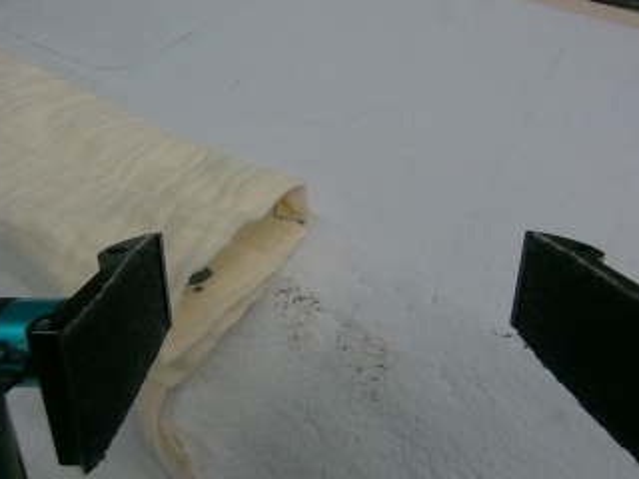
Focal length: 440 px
- Give me the range from the camera to the point at (x=490, y=104).
(1) 23.5 cm
(2) 15.4 cm
- 1
- Give me the range from the camera to the point at (x=28, y=102).
(1) 41.8 cm
(2) 19.4 cm
- 2
- Give me the range from the camera to the point at (x=572, y=350).
(1) 14.2 cm
(2) 8.4 cm
- 2
- Give me the range from the camera to the point at (x=316, y=120).
(1) 93.7 cm
(2) 45.7 cm
(3) 22.3 cm
(4) 192.2 cm
- 3
- Give me the range from the camera to the point at (x=306, y=260).
(1) 29.3 cm
(2) 17.1 cm
(3) 5.8 cm
(4) 9.9 cm
- 2
